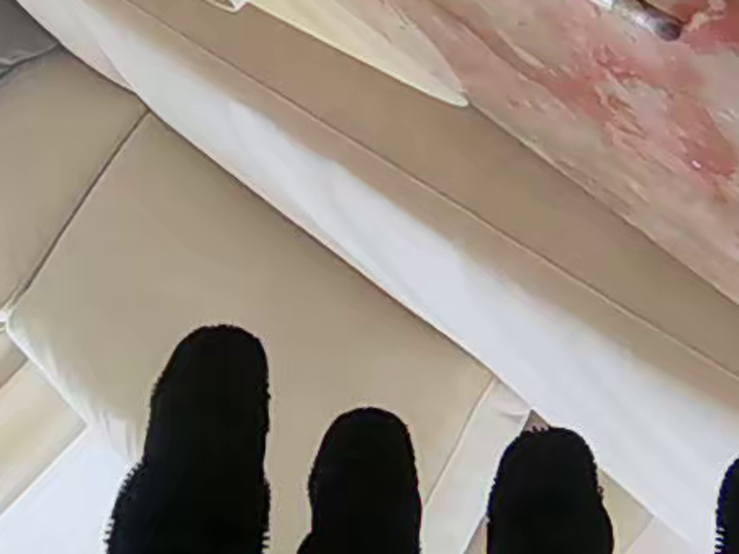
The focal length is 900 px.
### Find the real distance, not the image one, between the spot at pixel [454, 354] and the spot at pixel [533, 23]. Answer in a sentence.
The Euclidean distance from the spot at pixel [454, 354] to the spot at pixel [533, 23] measures 24.5 cm.

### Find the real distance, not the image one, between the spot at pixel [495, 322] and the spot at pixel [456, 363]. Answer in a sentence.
The actual distance between the spot at pixel [495, 322] and the spot at pixel [456, 363] is close to 3.7 cm.

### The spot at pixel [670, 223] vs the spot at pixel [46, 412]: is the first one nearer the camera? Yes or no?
yes

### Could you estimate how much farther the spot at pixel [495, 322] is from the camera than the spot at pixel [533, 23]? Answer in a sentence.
Seen from the camera, the spot at pixel [495, 322] lies further off than the spot at pixel [533, 23] by about 16.7 cm.

